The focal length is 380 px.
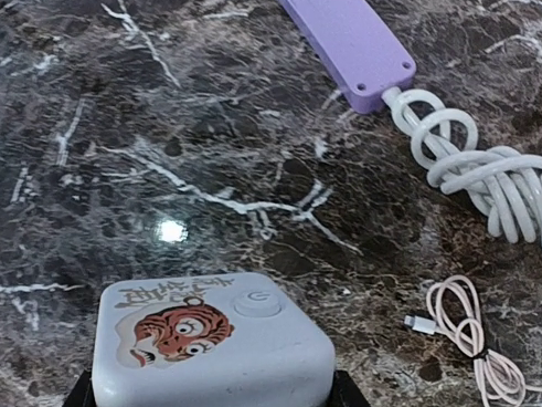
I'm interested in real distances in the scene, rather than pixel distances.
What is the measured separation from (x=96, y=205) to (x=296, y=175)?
0.168m

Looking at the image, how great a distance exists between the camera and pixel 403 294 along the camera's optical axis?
0.231 metres

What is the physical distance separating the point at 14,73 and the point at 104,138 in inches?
7.83

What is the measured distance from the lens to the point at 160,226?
0.911ft

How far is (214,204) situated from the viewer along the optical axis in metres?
0.272

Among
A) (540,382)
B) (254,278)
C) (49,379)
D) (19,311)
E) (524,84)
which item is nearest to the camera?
(254,278)

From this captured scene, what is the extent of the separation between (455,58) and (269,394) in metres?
0.276

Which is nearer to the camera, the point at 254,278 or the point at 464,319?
the point at 254,278

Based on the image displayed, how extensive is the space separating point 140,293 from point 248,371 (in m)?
0.043

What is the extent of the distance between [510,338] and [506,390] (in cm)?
4.0

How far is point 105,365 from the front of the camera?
7.2 cm

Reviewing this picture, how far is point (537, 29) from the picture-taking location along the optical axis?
0.806ft

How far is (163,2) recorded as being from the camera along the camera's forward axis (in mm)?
330

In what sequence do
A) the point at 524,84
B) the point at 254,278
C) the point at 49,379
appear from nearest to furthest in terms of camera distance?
the point at 254,278 < the point at 524,84 < the point at 49,379

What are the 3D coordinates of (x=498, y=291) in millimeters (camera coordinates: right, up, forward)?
(152, -58, 217)

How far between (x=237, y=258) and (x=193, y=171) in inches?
2.93

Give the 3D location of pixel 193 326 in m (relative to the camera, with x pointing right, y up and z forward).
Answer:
(-0.019, -0.031, 0.090)

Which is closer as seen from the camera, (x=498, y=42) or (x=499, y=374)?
(x=499, y=374)

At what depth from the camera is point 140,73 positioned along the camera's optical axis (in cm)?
31.5

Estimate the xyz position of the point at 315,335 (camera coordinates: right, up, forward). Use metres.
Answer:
(0.011, -0.032, 0.087)

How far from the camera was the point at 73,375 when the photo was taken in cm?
26.4

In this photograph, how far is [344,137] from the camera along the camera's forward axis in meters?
0.262

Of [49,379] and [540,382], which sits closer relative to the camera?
[540,382]
